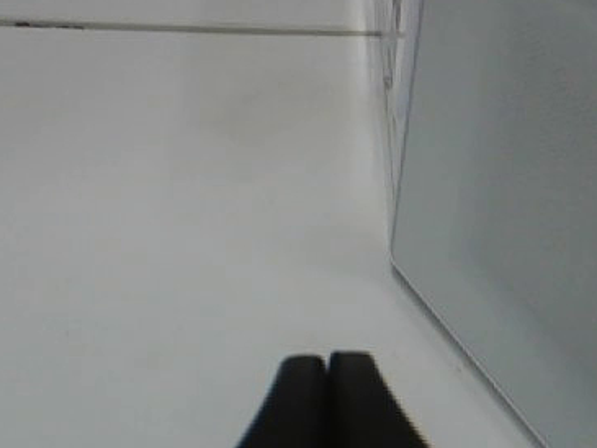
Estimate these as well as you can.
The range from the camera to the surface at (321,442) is 0.096 m.
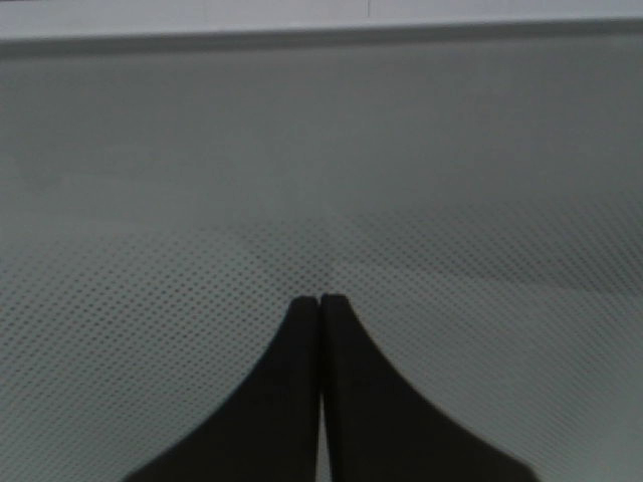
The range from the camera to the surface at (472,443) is 0.064 m.
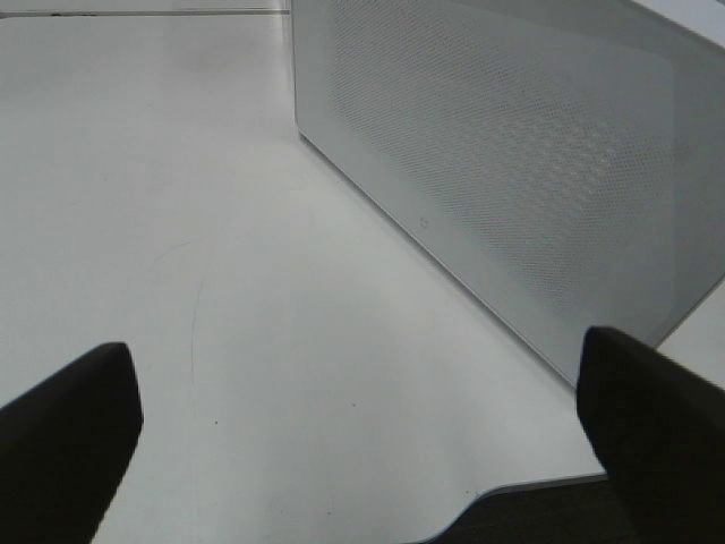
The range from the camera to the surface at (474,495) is 0.351 m.
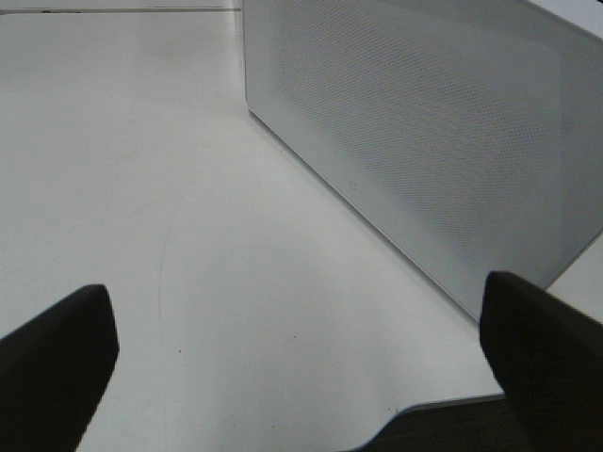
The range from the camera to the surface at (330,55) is 0.381 m.
